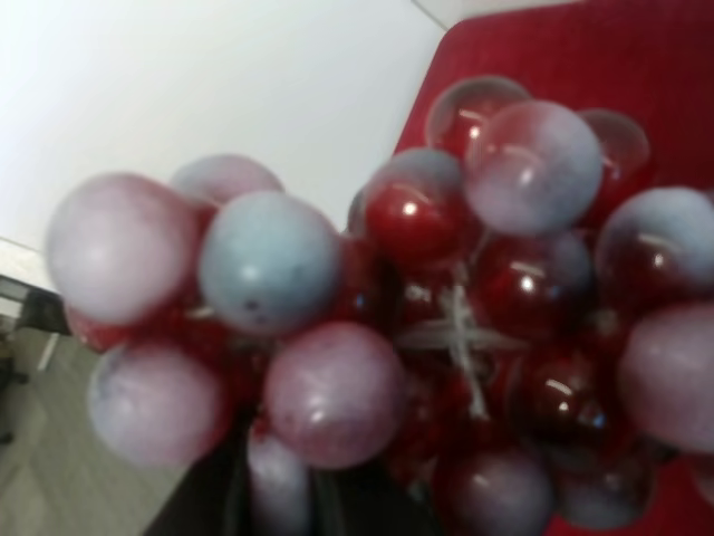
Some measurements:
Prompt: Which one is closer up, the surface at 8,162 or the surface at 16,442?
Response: surface at 8,162

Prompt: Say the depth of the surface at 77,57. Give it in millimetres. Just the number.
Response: 526

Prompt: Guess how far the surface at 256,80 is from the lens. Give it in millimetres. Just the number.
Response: 620

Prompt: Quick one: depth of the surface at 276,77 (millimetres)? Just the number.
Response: 631

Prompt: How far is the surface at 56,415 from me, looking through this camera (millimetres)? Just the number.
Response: 2046

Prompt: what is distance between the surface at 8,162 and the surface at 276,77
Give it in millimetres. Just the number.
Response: 237

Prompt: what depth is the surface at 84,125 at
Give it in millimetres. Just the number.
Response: 557

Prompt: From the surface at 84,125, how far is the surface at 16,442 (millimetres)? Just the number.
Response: 2005

